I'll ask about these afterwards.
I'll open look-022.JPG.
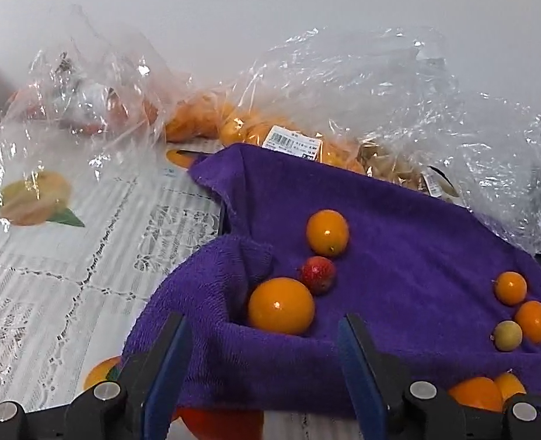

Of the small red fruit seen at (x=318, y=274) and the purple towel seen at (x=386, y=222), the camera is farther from the purple towel.
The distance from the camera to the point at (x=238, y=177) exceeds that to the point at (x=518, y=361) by 85mm.
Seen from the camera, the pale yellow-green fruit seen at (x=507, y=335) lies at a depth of 220mm.
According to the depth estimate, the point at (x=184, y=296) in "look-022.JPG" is 156mm from the camera.
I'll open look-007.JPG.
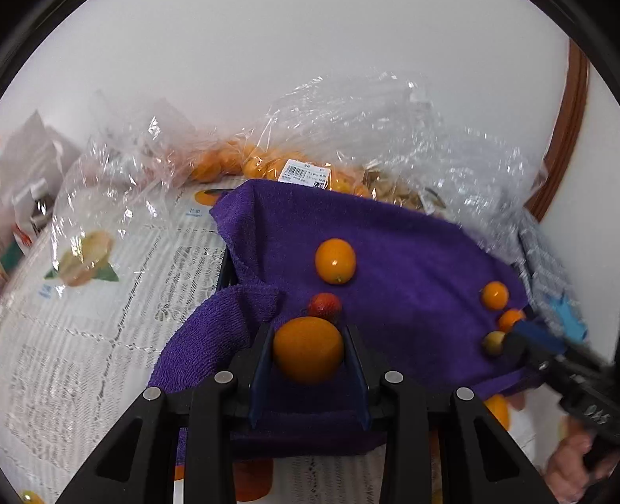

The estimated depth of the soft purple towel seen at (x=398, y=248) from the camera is 255mm.
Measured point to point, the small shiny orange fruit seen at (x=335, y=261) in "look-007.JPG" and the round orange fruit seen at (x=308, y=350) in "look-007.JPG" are 90mm apart.
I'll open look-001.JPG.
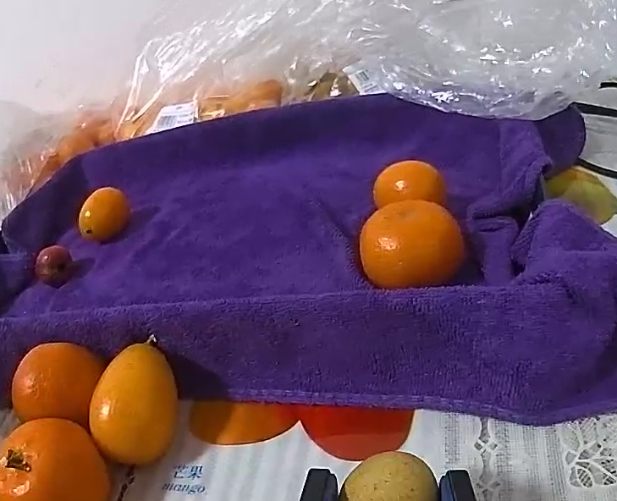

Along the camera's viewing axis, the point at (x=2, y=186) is 420mm out.
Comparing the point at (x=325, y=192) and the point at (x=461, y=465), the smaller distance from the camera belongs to the point at (x=461, y=465).
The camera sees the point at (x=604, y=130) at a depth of 298mm.
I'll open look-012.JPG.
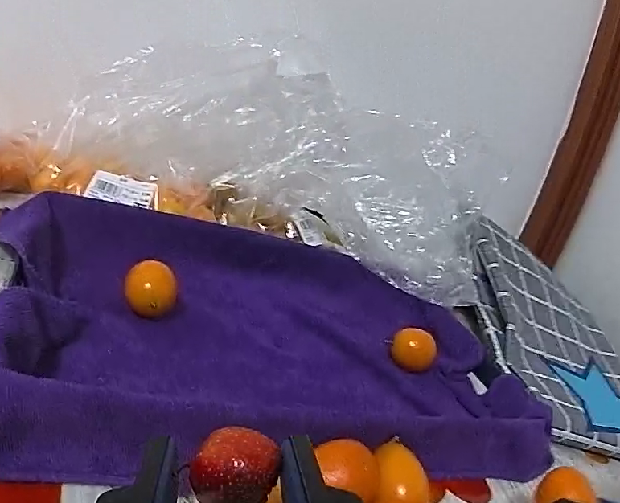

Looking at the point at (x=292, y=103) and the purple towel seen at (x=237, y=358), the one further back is the point at (x=292, y=103).
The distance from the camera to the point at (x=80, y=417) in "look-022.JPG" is 61mm.
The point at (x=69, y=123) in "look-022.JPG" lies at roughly 251mm from the camera.
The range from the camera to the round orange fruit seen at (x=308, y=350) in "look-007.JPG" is 96mm.
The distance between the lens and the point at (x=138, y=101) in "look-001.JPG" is 472mm.
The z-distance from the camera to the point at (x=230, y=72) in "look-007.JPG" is 283mm.
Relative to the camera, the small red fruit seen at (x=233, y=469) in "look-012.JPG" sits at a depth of 105mm.
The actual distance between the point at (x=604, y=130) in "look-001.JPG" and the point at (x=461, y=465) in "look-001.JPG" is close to 263mm.
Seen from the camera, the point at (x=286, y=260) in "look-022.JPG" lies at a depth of 247mm.
